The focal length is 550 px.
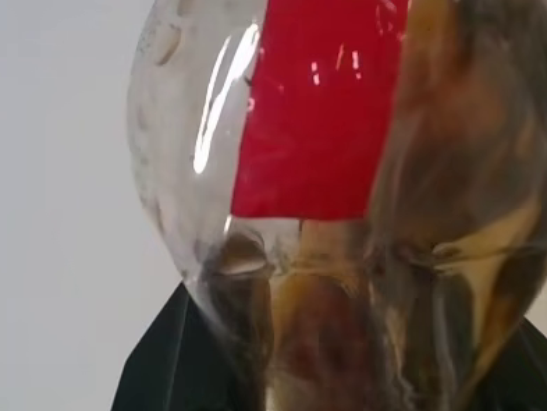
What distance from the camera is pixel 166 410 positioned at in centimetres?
6.6

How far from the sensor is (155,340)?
0.237 feet

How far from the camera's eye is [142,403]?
66 mm

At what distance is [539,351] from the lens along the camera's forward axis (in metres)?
0.071

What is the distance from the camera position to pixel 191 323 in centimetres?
6.9

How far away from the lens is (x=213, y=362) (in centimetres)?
6.7
